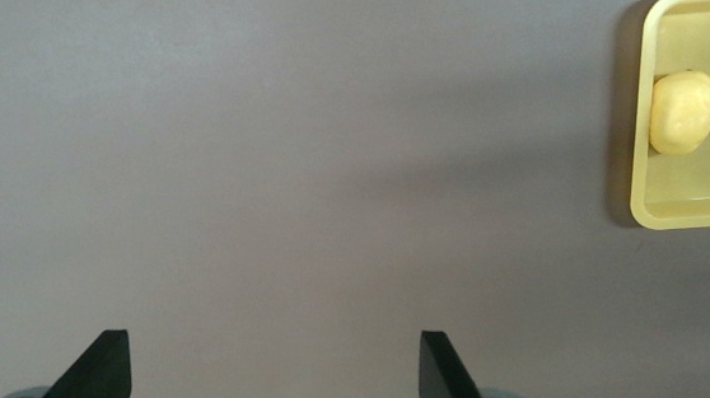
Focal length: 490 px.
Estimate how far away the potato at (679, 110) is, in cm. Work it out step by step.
Physical size ≈ 8.8 cm
Edges: (679, 73), (679, 155)
Size in the image = 155 − 73 = 82 px
Distance from the camera = focal length × physical size ÷ size in the image = 490 × 8.8 ÷ 82 = 52.6 cm
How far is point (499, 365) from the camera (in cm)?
62.4
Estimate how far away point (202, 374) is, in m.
0.646
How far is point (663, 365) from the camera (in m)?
0.613
